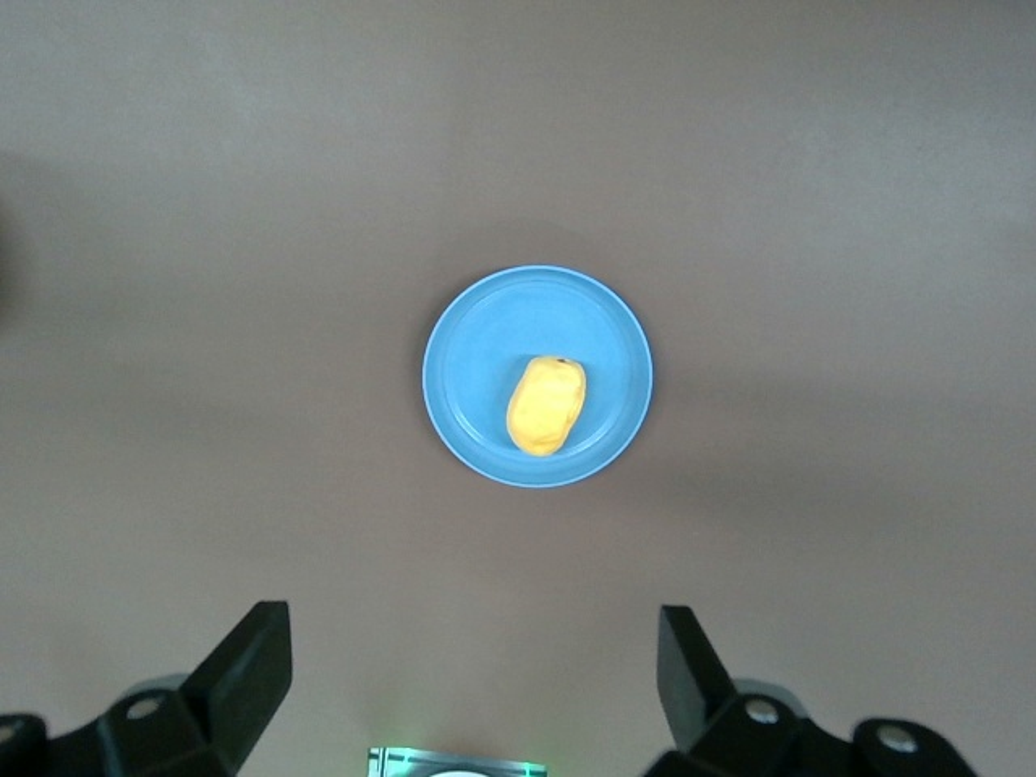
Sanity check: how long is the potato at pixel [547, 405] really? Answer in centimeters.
I'd say 8.8 centimetres.

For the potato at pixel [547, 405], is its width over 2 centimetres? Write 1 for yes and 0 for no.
1

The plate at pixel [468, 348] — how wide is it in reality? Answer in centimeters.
Around 20.1 centimetres, I'd say.

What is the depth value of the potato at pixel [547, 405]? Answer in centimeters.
Roughly 51.8 centimetres from the viewpoint.

